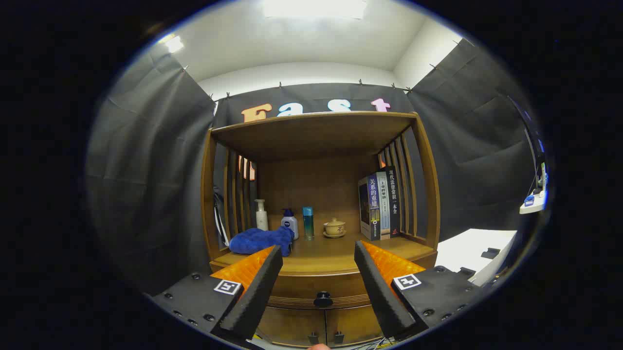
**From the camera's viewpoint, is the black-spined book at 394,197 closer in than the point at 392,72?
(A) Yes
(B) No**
(A)

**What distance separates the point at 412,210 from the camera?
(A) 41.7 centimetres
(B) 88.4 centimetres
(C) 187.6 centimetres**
(A)

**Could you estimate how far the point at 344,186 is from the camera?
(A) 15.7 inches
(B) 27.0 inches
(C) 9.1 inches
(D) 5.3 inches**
(B)

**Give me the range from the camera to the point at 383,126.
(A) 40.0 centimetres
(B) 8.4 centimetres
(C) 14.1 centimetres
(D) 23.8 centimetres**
(A)

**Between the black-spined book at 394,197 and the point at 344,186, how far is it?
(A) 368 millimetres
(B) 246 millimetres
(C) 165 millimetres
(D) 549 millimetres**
(B)

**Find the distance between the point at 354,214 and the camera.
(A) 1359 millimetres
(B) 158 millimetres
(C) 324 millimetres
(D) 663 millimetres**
(D)

